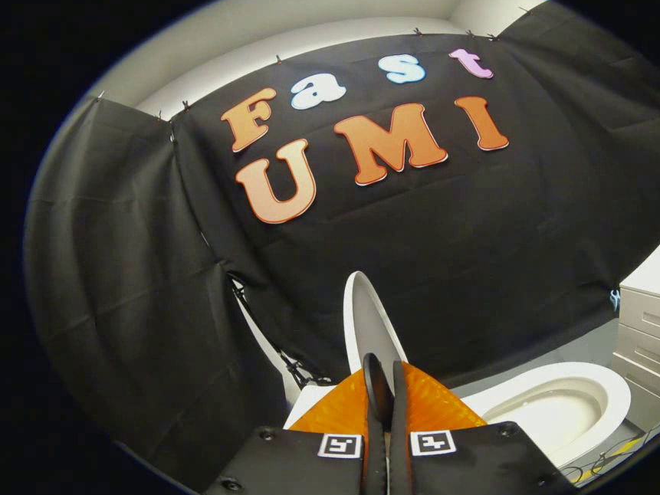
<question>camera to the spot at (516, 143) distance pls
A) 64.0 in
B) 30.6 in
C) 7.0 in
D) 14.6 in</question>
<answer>B</answer>
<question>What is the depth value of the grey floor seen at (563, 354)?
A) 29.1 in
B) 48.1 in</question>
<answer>A</answer>
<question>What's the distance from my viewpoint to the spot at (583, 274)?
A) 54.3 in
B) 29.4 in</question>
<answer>B</answer>
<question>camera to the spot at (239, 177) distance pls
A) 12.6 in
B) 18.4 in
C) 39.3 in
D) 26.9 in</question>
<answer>C</answer>
